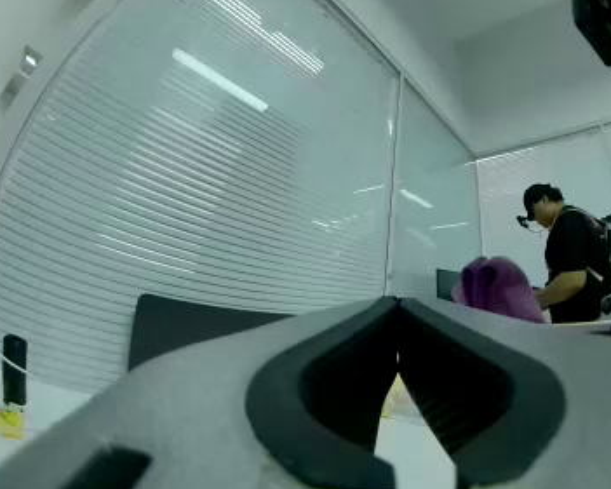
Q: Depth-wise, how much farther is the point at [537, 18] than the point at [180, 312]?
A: About 610 mm
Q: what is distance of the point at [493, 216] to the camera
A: About 1784 mm
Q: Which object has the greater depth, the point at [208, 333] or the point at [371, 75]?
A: The point at [371, 75]
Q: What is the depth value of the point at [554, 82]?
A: About 1241 mm
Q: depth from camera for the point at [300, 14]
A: About 903 mm
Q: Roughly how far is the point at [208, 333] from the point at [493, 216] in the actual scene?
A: About 2107 mm
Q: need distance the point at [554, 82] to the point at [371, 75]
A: About 1776 mm
